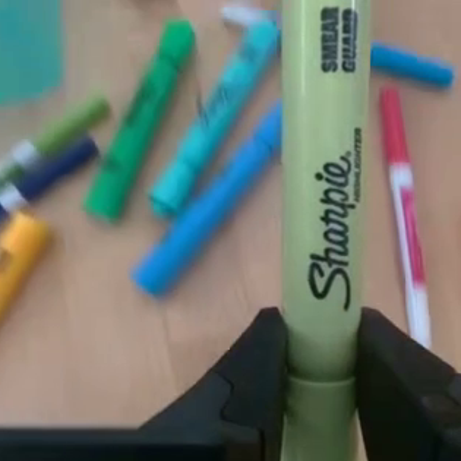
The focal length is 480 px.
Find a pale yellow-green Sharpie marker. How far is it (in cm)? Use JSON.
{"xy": [327, 22], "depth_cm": 9.0}
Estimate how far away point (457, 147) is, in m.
0.251
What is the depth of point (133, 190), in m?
0.255
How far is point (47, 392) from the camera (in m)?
0.229
